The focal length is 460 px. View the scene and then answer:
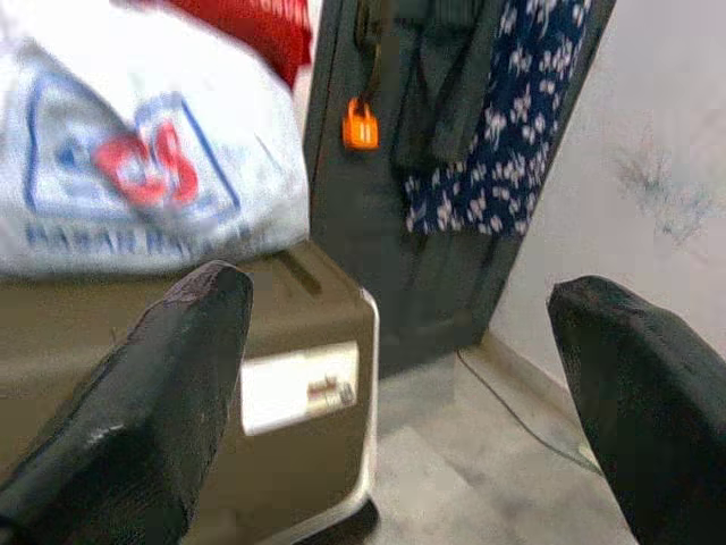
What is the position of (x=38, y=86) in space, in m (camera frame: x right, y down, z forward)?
(-0.219, -0.125, 0.314)

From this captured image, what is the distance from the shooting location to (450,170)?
38.95 inches

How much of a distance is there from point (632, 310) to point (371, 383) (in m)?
0.327

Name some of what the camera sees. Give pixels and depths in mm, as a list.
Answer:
- dark floral cloth (511, 114): 1019 mm
- orange padlock (360, 126): 838 mm

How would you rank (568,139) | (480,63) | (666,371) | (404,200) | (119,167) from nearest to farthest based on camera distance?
(666,371) → (119,167) → (480,63) → (404,200) → (568,139)

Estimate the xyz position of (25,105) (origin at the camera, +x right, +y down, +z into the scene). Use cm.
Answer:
(-22.7, -11.2, 31.3)

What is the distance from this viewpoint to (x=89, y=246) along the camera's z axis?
34.5 centimetres

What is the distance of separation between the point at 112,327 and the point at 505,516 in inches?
39.40

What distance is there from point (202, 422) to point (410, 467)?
1.115 metres

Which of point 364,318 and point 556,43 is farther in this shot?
point 556,43

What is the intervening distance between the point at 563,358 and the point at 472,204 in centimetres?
103.0

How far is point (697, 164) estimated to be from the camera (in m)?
1.053

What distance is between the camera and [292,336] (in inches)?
13.29

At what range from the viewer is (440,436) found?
119.1cm

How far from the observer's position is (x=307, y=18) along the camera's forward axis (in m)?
0.461

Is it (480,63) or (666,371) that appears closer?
(666,371)

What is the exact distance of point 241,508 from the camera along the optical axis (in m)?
0.347

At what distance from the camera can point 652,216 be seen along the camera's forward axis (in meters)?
1.136
